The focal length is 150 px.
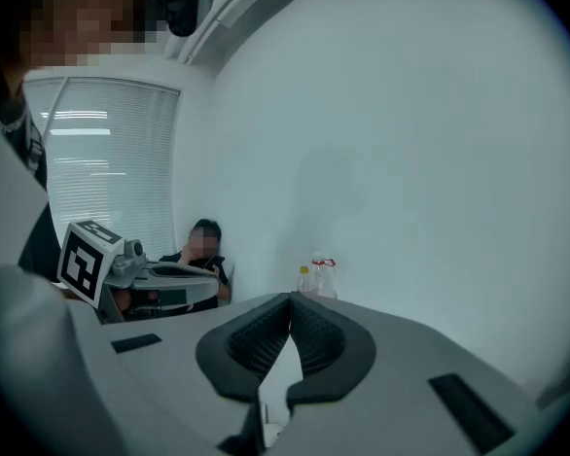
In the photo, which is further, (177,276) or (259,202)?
(259,202)

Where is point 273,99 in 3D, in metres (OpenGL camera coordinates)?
(-0.069, 0.692, -0.637)

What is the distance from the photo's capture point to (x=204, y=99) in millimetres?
1016

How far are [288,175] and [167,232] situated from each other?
1036 millimetres

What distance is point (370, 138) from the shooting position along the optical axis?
361 millimetres

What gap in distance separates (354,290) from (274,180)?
52.4 cm

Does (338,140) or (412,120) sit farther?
(338,140)

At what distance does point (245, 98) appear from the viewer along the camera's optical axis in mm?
833

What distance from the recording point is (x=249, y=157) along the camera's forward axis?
29.66 inches

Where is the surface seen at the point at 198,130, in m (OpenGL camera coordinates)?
(-0.767, 0.842, -1.046)

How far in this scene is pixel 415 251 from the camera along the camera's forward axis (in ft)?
0.96

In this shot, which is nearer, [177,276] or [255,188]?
[177,276]

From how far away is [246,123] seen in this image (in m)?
0.79

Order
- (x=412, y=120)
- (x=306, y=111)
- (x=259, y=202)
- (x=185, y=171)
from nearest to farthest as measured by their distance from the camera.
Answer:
1. (x=412, y=120)
2. (x=306, y=111)
3. (x=259, y=202)
4. (x=185, y=171)

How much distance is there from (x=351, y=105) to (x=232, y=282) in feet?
3.50

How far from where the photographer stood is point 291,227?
1.854 feet

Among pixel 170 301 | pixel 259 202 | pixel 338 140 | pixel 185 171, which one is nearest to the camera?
pixel 170 301

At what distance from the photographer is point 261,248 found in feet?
2.25

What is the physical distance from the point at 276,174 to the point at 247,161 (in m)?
0.26

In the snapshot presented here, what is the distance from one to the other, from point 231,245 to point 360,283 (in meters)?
0.73

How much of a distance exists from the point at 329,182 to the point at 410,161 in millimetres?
252

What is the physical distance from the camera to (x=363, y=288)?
0.38m

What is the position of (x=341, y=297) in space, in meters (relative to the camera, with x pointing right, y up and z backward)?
(0.178, -0.222, -0.426)
